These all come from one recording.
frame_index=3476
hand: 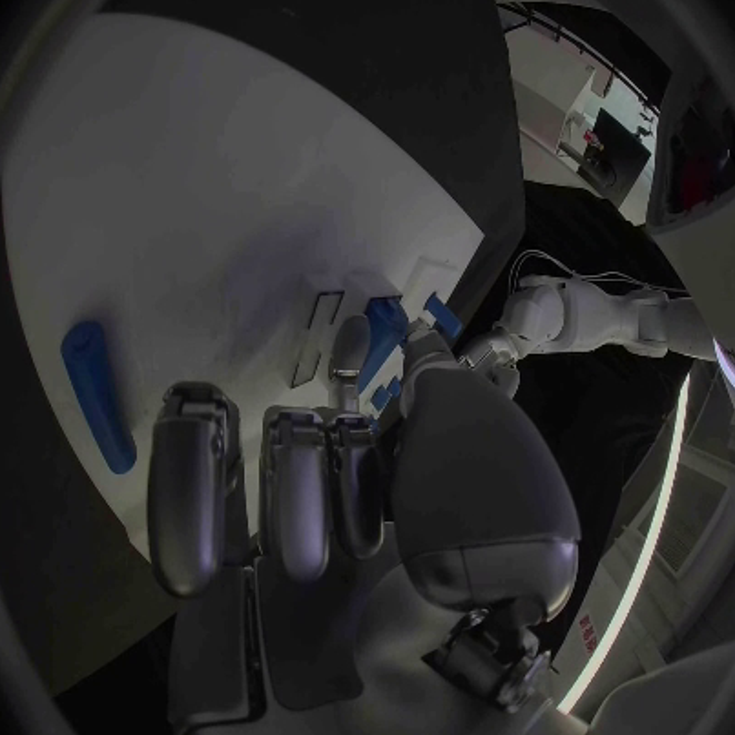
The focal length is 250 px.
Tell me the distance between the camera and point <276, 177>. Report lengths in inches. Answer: ~2.9 inches
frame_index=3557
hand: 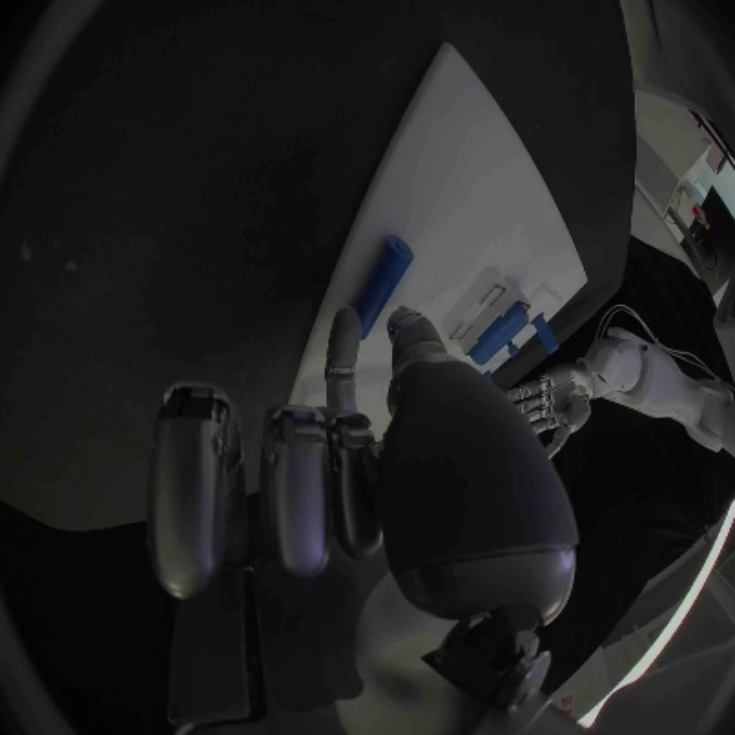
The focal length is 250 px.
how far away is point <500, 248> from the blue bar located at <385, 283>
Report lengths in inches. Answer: ~3.7 inches
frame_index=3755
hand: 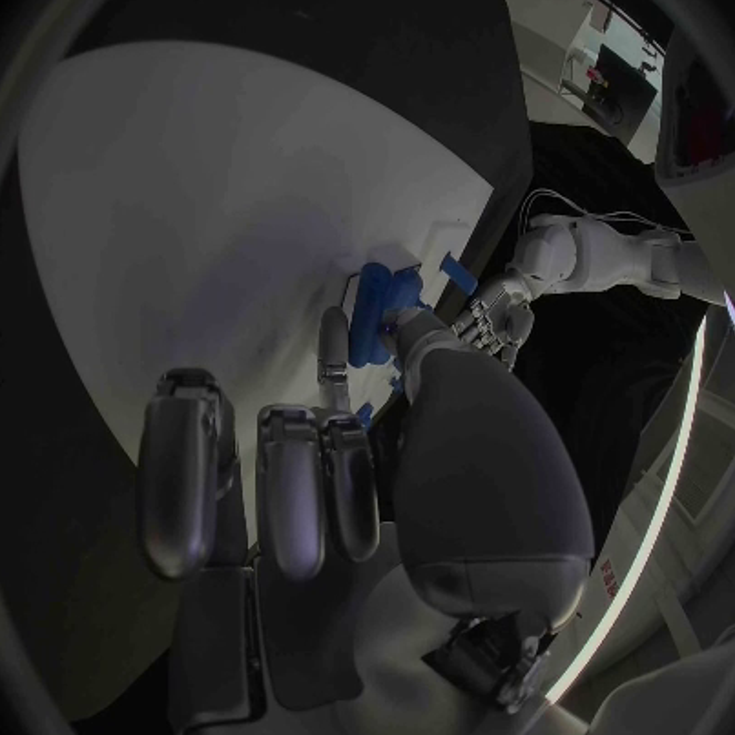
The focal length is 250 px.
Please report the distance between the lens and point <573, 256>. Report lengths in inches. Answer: ~11.9 inches
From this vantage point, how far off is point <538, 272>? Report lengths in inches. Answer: ~12.2 inches
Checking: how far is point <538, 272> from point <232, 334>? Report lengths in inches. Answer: ~15.7 inches
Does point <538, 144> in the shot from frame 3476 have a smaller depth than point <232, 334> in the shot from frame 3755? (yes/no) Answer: no
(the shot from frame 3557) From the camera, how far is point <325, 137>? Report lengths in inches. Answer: ~3.1 inches
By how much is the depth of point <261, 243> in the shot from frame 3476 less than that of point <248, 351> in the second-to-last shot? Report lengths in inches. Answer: 2.3 inches
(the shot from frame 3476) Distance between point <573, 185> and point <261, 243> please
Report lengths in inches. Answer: ~67.5 inches
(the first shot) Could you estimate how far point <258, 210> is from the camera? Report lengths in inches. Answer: ~3.0 inches
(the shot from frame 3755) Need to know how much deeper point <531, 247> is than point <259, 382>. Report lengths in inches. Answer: ~6.5 inches
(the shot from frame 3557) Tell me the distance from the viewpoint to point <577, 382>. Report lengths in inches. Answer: ~13.1 inches
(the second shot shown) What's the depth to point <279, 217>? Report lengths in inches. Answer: ~3.8 inches
